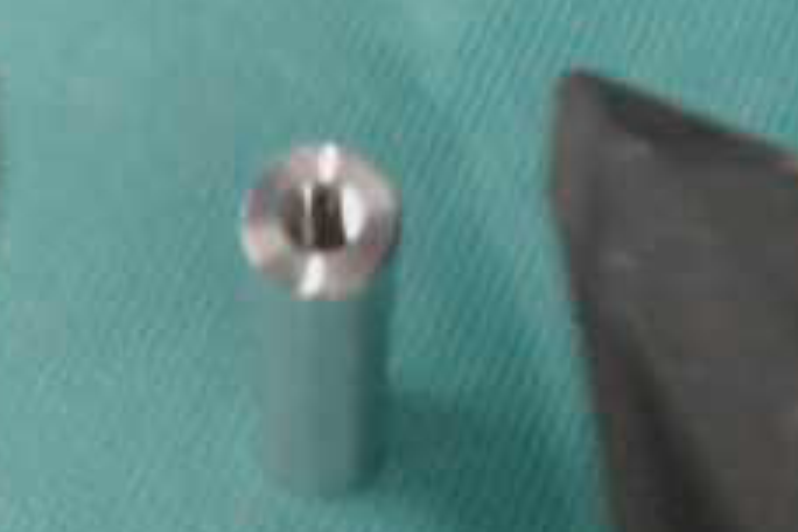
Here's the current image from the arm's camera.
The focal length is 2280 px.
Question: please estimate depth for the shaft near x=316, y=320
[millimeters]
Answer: Approx. 172 millimeters

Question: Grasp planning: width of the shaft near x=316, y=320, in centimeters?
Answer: Approx. 1.0 centimeters

